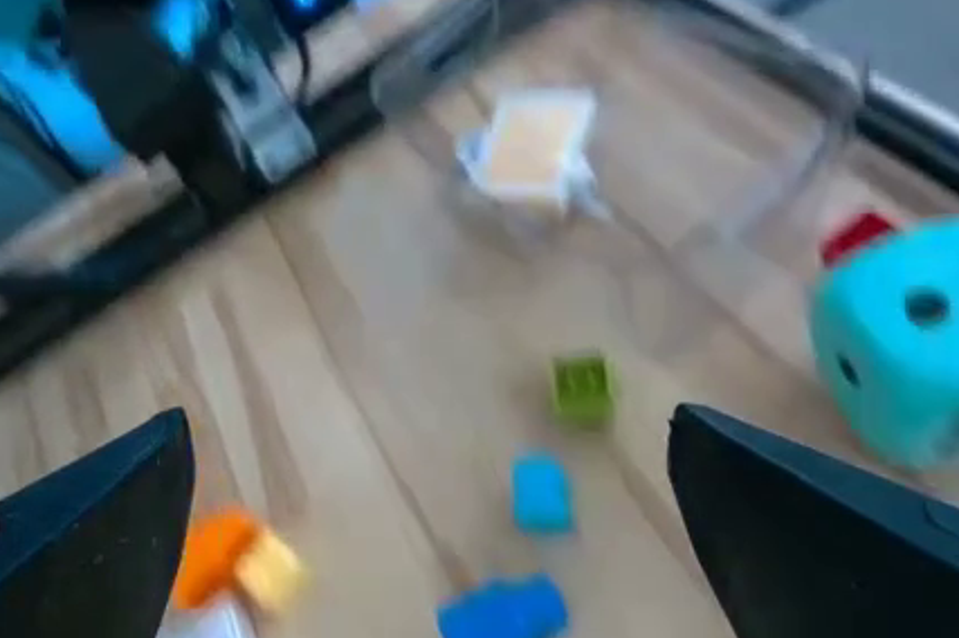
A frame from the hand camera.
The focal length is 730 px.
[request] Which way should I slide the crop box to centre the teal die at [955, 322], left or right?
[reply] right
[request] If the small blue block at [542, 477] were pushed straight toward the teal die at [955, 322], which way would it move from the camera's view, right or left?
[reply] right
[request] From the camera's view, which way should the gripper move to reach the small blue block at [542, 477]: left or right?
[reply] right
